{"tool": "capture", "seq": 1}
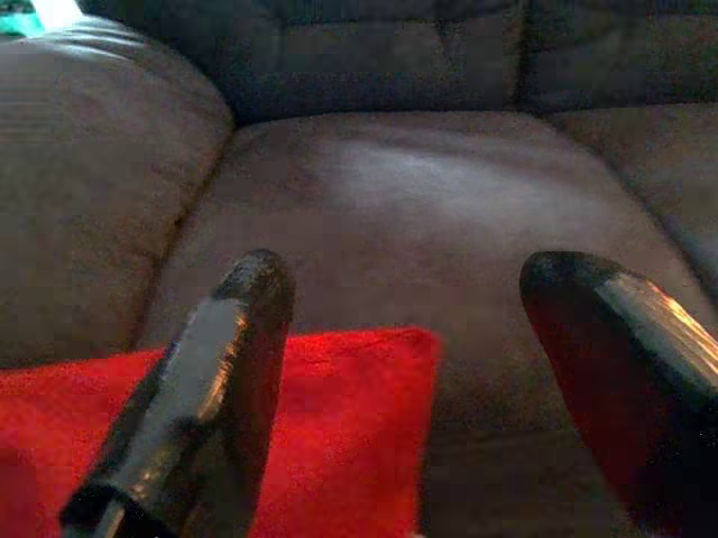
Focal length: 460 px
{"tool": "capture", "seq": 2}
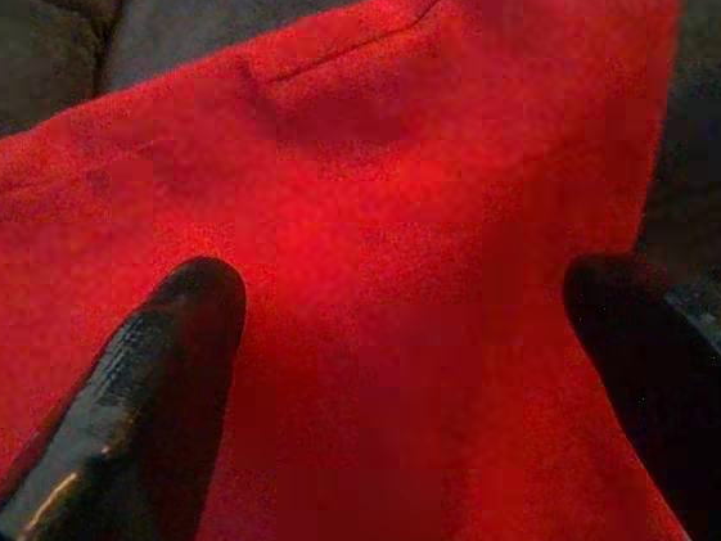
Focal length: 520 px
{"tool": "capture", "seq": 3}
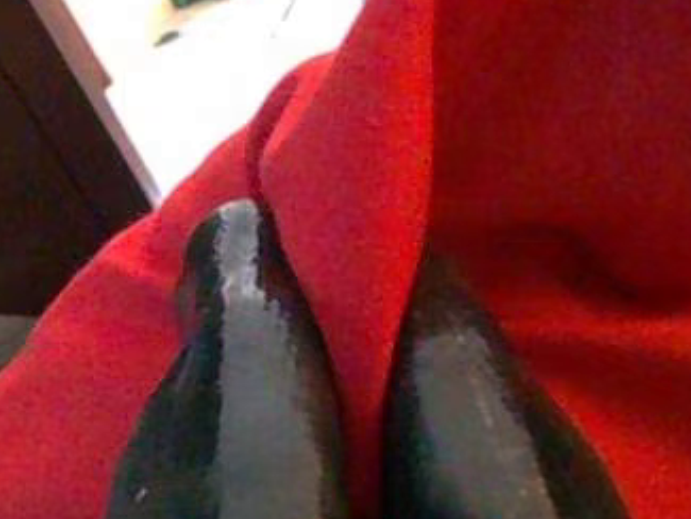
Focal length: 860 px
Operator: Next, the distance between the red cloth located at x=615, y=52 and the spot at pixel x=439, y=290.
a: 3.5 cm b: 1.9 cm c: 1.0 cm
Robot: a
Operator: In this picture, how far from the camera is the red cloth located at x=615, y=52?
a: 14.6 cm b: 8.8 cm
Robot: b
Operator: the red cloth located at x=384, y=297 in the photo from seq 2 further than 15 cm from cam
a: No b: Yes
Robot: a
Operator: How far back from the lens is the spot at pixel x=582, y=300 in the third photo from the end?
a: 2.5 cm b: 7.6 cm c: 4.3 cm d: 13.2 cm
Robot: b
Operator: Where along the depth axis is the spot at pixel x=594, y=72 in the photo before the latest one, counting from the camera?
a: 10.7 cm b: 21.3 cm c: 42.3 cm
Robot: a
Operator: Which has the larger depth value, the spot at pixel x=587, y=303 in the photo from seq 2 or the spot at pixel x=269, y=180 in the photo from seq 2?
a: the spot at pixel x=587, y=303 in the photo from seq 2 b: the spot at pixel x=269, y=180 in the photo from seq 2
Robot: b
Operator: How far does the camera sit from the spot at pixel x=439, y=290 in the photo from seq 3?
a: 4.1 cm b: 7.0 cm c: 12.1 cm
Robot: b
